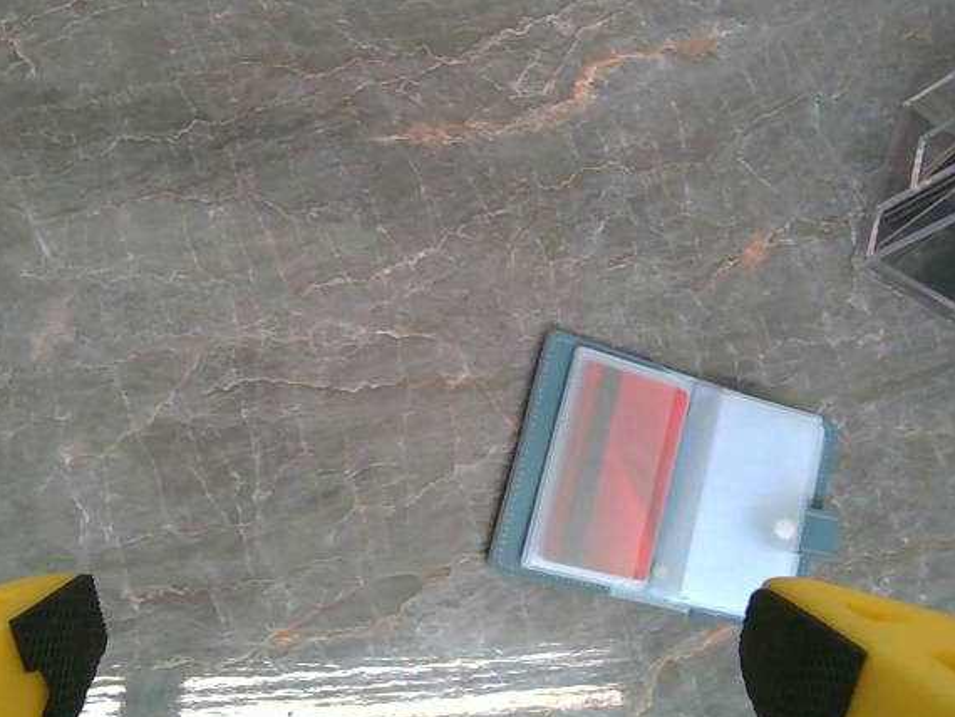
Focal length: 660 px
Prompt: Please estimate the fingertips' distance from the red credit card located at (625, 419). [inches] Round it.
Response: approximately 8 in

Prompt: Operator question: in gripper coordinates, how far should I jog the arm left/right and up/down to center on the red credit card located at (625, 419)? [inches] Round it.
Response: right 3 in, then down 3 in

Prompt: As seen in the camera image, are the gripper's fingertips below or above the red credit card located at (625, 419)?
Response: below

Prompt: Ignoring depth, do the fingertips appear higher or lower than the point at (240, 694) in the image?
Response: higher

